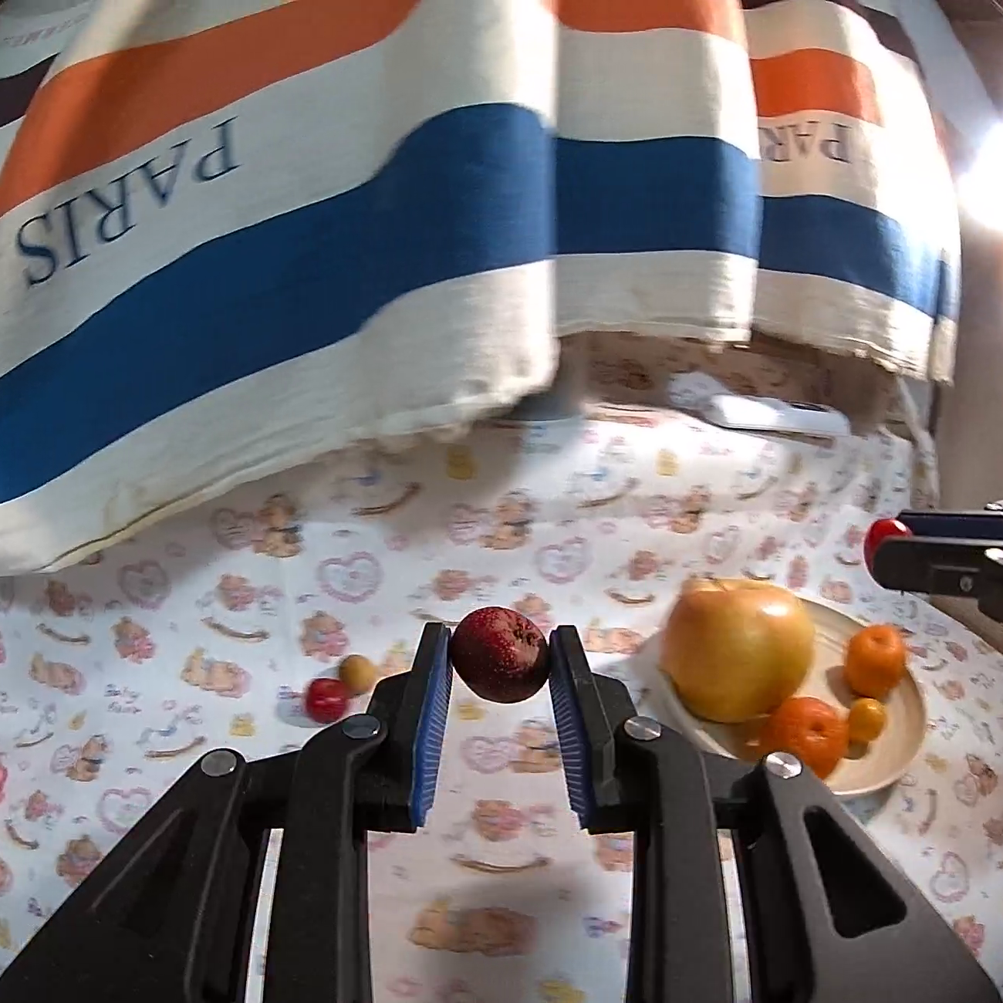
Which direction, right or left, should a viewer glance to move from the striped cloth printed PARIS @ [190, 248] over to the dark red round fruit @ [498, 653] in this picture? right
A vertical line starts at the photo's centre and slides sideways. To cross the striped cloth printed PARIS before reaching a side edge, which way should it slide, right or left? left
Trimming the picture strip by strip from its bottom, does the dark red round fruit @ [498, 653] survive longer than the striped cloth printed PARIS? no
